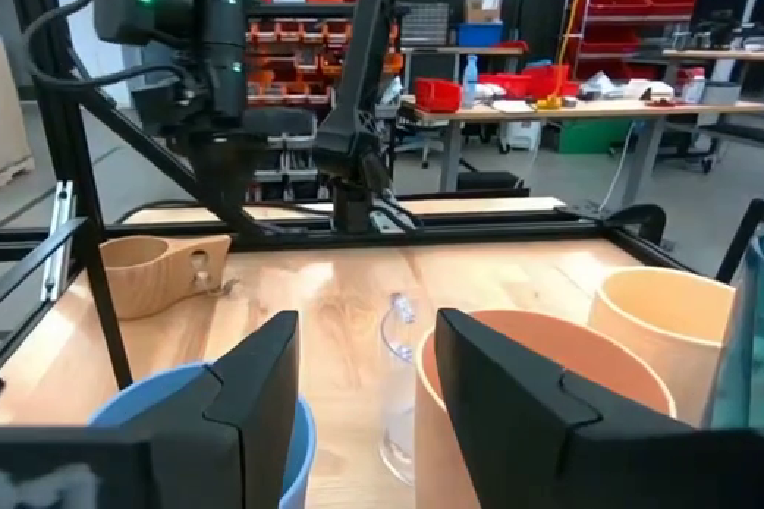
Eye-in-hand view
Question: To line up sideways with the orange cup at [563, 341], should the gripper move to the left or to the right?
Answer: right

Question: which way should the gripper go, right or left, to line up with the blue cup at [157, 386]?
Answer: left

Question: As seen in this image, should the gripper go up or down to move away from the orange cup at [563, 341]?
Answer: up

Question: which vertical way in the frame should the gripper move to stay clear of the blue cup at [157, 386]?
Answer: up

